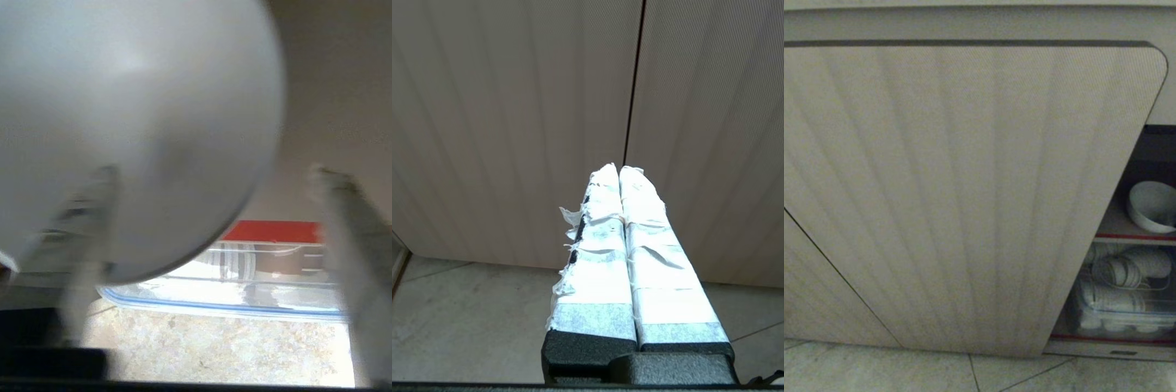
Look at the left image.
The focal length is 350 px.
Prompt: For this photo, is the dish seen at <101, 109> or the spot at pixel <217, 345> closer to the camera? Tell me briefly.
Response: The dish seen at <101, 109>, it seems.

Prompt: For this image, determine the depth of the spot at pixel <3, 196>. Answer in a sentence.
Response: It's roughly 4.5 inches from the lens.

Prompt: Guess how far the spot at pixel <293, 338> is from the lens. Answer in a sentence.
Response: I'd say 24.7 inches.

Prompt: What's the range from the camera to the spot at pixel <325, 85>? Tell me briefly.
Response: Somewhere near 6.6 inches.

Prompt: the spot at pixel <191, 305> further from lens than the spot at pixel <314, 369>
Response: no

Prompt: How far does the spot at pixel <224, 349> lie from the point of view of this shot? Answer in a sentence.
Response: It's 25.3 inches away.

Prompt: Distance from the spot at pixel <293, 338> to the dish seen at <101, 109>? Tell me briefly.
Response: Around 23.7 inches, point to point.

